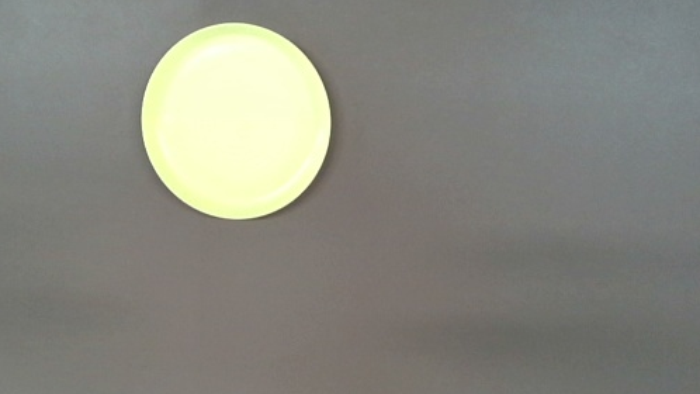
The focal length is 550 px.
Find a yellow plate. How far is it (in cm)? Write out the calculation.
Position in the image: (234, 103)
Edges: (236, 23), (236, 218)
Size in the image = 218 - 23 = 195 px
Actual size: about 18.7 cm
Depth = focal length * actual size / size in the image = 550 * 18.7 / 195 = 52.7 cm
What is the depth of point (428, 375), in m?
0.602
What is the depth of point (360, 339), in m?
0.597
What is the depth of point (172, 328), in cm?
61.3
